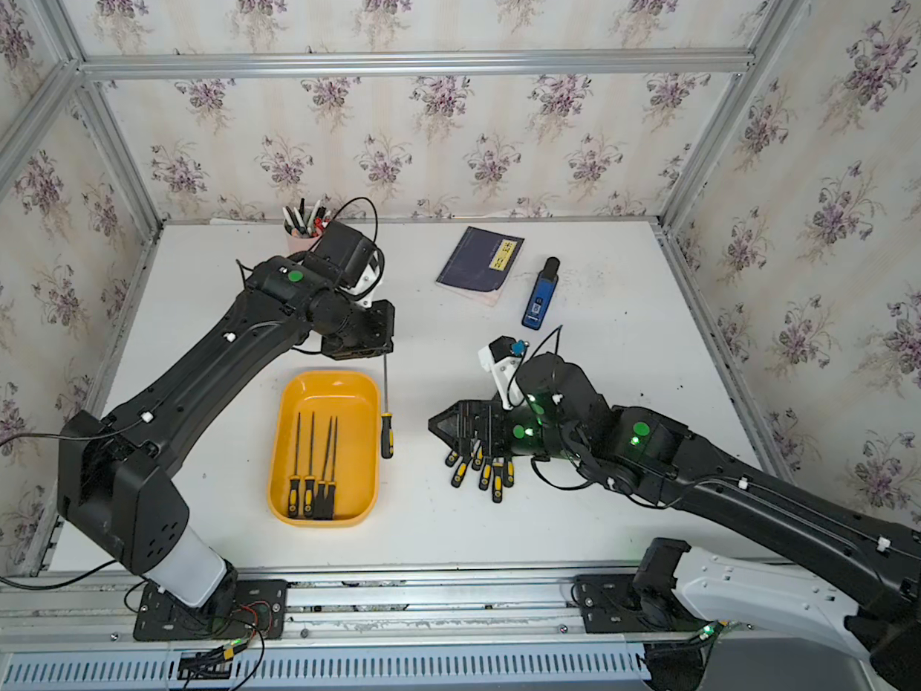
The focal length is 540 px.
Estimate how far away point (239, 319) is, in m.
0.52
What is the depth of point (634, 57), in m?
0.99
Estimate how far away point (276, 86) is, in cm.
102.0
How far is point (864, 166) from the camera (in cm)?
79.0
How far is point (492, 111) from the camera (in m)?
1.08
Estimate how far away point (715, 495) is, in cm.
48.6
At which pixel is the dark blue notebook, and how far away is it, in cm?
(477, 270), 112.4 cm
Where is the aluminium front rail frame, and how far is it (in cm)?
(432, 646), 72.7 cm
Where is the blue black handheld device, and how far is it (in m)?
(534, 315), 1.035 m
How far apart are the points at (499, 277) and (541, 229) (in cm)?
21.6
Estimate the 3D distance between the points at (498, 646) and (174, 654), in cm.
43.1
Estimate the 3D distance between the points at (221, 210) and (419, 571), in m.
0.85
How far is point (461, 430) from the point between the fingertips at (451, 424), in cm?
10.2
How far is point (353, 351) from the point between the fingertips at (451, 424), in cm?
17.5
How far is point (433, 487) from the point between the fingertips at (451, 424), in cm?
17.6
